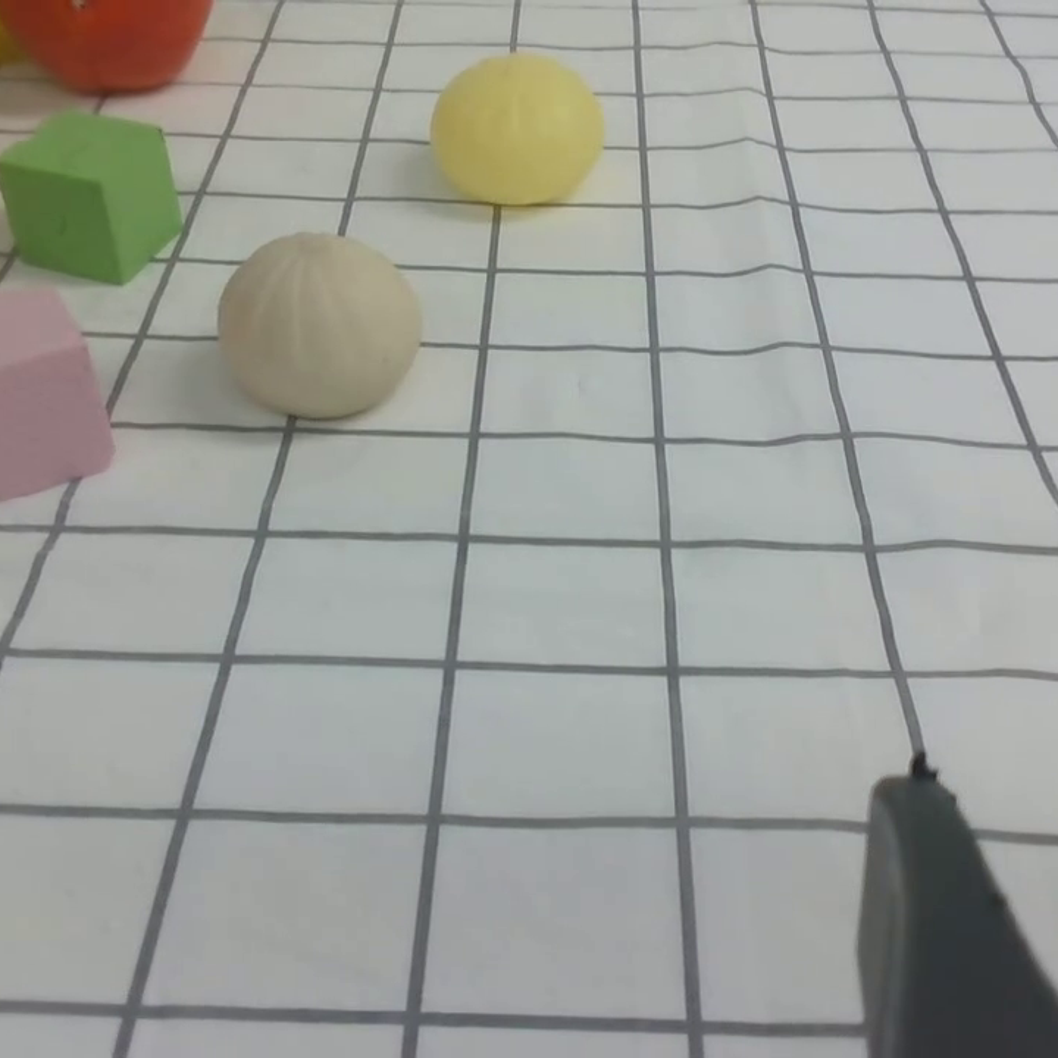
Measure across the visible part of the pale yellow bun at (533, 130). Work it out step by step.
Physical size ~ 5.5 cm
Opposite edges: (429, 130), (604, 130)
Size in the image = 604 - 429 = 175 px
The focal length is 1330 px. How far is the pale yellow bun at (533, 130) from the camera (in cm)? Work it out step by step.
Depth = focal length * physical size / size in the image = 1330 * 5.5 / 175 = 41.8 cm
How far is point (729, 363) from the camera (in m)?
0.371
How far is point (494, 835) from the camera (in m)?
0.257
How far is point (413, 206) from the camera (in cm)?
43.2
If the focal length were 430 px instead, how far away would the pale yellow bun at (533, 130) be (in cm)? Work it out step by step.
Depth = focal length * physical size / size in the image = 430 * 5.5 / 175 = 13.5 cm
